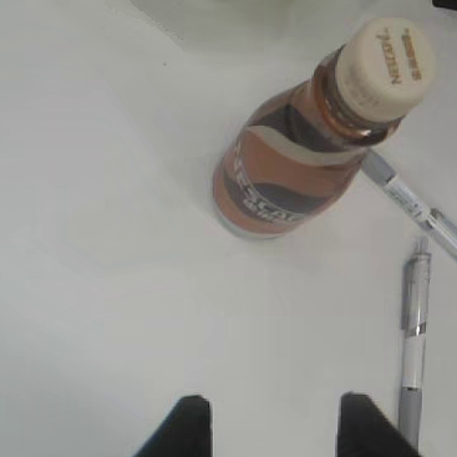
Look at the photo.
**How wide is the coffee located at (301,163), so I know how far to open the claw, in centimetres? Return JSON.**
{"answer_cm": 4.7}

